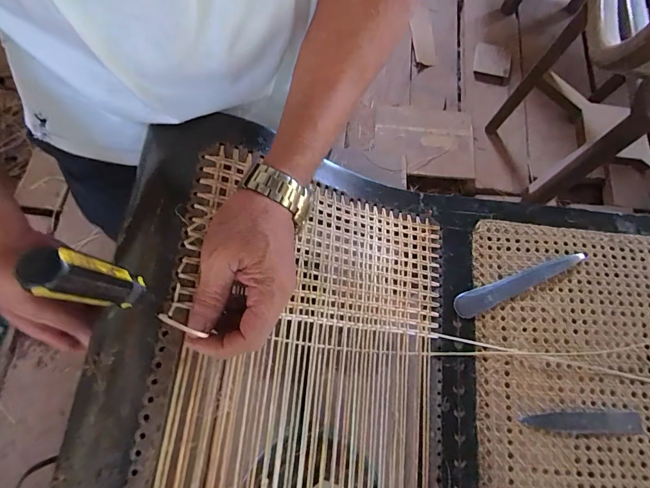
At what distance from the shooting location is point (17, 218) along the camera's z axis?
35.5cm

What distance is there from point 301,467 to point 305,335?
0.393 ft

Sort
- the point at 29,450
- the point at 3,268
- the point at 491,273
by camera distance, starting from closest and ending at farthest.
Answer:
1. the point at 3,268
2. the point at 491,273
3. the point at 29,450

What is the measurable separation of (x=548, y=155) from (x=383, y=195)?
119.1 cm

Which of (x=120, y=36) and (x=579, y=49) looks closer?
(x=120, y=36)

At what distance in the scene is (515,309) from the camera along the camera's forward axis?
17.65 inches

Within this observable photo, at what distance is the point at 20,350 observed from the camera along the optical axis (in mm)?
1086

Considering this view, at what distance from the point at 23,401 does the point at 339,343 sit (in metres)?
1.137

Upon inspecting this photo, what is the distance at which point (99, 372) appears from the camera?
30.1cm

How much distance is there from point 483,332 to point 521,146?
4.219 feet

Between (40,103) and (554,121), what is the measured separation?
1.585 metres

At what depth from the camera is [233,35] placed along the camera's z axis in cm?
29.0

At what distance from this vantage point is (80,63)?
312mm

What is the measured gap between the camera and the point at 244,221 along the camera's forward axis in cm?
27.9

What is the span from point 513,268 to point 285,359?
1.022 ft

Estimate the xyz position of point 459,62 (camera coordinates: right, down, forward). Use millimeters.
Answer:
(598, -806, 1611)

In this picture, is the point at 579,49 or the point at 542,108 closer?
the point at 542,108

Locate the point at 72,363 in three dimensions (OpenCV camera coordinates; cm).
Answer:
(-70.2, 33.1, 103.7)

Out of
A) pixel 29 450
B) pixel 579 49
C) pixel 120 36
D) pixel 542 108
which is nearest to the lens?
pixel 120 36

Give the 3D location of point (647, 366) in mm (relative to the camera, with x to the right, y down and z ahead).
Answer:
(386, 146, 427)

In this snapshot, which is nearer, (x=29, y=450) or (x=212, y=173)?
(x=212, y=173)

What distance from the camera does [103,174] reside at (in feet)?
1.619

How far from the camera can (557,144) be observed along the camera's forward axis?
1326 mm
